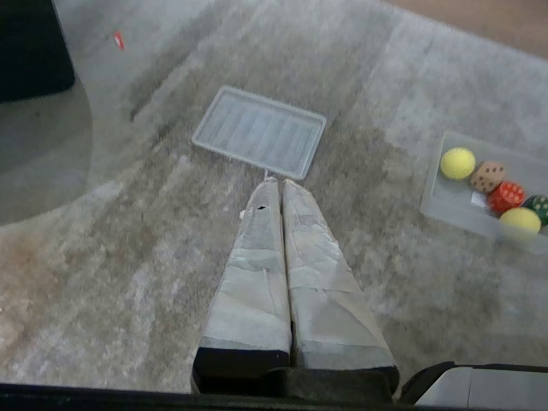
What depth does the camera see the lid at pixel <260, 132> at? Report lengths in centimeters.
85.8 cm
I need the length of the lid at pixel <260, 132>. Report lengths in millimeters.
273 mm
